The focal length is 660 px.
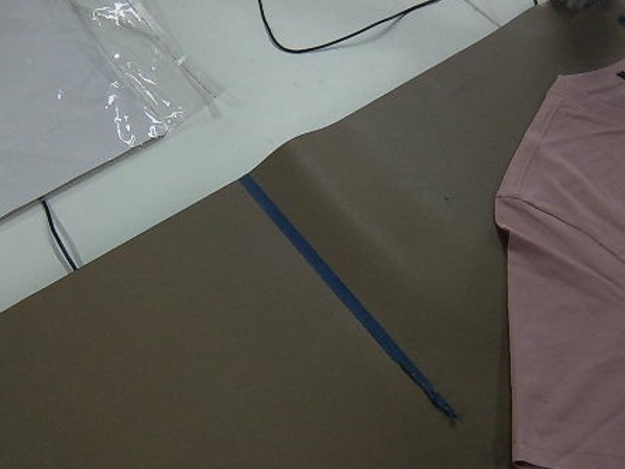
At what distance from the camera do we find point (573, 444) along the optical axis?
43.0 cm

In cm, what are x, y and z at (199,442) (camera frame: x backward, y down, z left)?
(-42.7, 13.8, 7.5)

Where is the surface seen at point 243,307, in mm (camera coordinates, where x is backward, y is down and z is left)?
(-482, 54, 51)

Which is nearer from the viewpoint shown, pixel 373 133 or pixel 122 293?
pixel 122 293

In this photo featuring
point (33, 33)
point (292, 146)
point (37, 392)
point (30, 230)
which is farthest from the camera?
point (33, 33)

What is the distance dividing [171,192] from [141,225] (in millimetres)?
47

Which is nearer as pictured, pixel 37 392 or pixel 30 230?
pixel 37 392

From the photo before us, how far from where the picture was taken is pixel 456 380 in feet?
1.492

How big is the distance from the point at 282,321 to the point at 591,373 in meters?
0.220

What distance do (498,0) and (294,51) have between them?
0.869 ft

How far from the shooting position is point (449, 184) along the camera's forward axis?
54.6cm

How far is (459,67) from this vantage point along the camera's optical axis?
61.7 centimetres

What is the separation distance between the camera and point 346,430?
434mm

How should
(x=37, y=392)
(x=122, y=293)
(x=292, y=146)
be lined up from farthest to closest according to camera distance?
1. (x=292, y=146)
2. (x=122, y=293)
3. (x=37, y=392)

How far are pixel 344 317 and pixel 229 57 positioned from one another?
410mm

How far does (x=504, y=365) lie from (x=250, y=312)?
185mm

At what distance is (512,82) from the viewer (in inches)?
23.96

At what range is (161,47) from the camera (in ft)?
2.535

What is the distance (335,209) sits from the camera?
1.734 ft

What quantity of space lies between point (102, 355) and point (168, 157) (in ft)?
0.927

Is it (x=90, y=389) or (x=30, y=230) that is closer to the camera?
(x=90, y=389)

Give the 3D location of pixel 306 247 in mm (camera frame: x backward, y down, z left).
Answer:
(-510, 11, 4)

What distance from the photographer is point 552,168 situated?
55.4 cm
